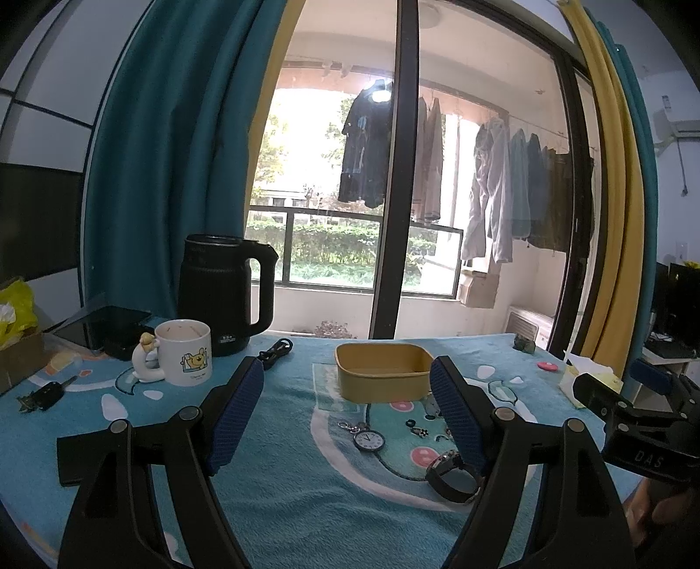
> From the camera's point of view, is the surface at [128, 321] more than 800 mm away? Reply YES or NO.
NO
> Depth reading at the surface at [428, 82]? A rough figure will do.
1104 mm
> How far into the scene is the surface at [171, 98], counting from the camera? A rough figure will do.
407 mm
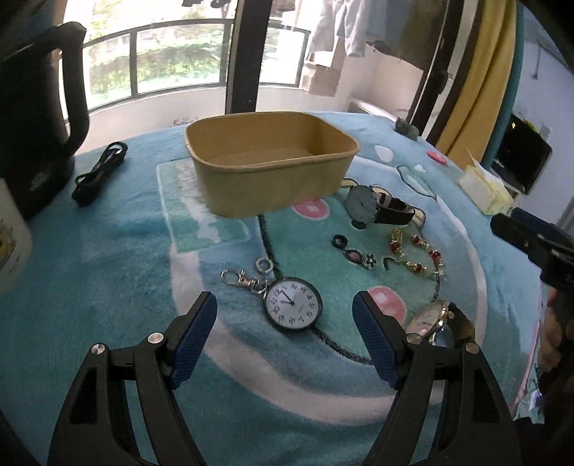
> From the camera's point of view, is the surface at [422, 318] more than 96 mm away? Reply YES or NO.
YES
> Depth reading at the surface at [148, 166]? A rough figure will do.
219 mm
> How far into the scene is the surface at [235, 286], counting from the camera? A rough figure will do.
140 mm
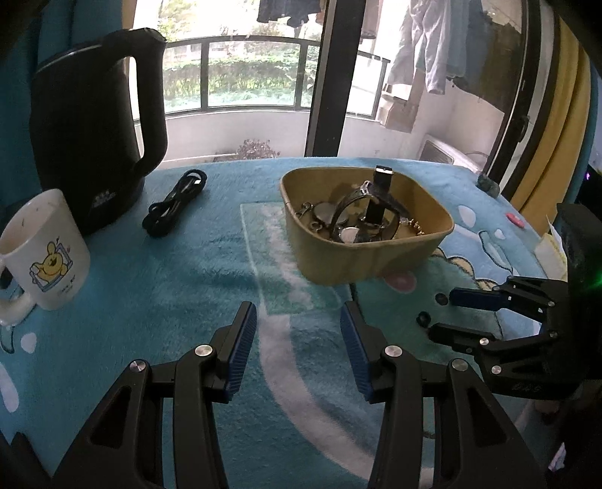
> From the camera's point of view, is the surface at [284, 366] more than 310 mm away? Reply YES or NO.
NO
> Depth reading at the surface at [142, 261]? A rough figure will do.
178 mm
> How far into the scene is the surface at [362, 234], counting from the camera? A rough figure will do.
214 mm
